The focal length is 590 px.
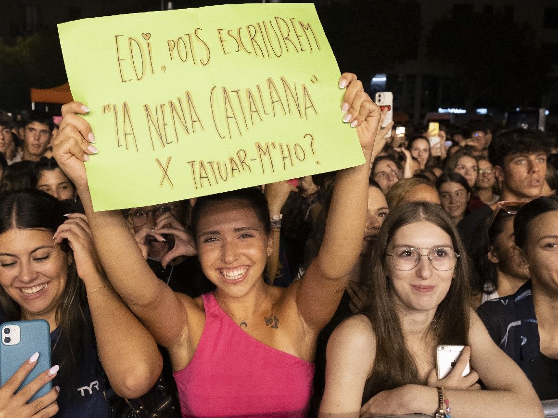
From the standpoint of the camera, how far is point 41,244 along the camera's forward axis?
237 centimetres

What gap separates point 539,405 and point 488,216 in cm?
282

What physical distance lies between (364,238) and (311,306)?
122cm

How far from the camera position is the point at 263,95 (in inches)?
76.4

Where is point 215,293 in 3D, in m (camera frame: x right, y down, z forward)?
(-0.26, 0.35, 2.44)

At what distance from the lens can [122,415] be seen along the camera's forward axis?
2.24m

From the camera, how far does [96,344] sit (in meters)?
2.13

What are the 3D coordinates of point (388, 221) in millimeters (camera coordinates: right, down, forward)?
(444, 52, 2446)

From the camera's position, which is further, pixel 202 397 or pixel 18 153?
pixel 18 153

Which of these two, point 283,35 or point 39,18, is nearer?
point 283,35

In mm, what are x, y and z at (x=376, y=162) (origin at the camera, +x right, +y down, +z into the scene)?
(892, -428, 5535)

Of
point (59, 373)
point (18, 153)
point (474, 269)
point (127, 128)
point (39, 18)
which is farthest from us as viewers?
point (39, 18)

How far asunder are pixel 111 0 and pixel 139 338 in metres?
56.1

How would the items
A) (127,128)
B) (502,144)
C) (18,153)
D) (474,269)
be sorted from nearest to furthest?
1. (127,128)
2. (474,269)
3. (502,144)
4. (18,153)

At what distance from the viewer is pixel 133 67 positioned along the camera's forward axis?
1789mm

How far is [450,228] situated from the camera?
2.41 meters

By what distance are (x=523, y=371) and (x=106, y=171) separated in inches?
72.3

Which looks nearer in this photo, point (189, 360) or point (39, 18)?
point (189, 360)

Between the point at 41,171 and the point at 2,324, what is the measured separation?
3.14 meters

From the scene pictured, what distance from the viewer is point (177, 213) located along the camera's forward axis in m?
3.46

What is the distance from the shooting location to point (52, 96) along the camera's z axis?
17852mm

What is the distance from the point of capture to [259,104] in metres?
1.93

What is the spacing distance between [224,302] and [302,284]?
1.03 feet
